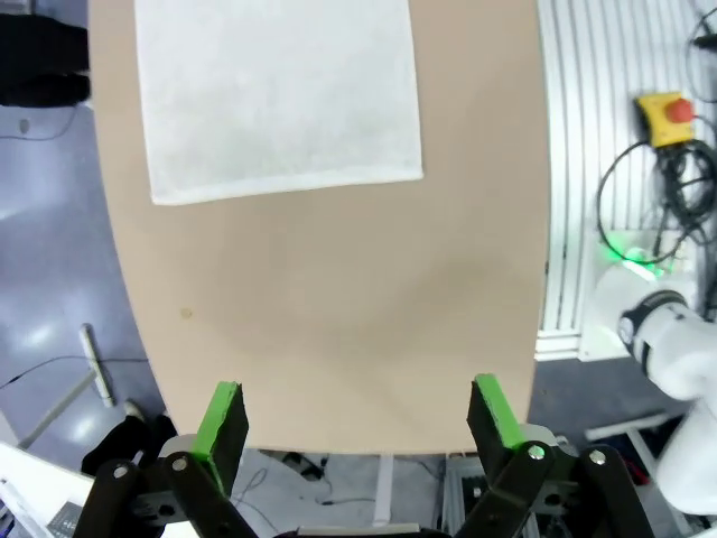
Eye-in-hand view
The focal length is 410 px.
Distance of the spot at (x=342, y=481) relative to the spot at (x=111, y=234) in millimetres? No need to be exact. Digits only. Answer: 1604
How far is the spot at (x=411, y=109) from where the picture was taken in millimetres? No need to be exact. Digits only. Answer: 432
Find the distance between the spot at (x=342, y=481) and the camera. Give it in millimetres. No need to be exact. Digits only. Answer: 1886
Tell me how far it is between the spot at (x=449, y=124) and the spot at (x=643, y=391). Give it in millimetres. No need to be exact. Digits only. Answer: 1859
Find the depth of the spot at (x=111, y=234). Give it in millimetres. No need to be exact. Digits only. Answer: 1535
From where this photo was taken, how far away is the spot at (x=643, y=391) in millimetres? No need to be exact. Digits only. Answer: 1566
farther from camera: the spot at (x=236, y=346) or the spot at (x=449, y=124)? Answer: spot at (x=236, y=346)
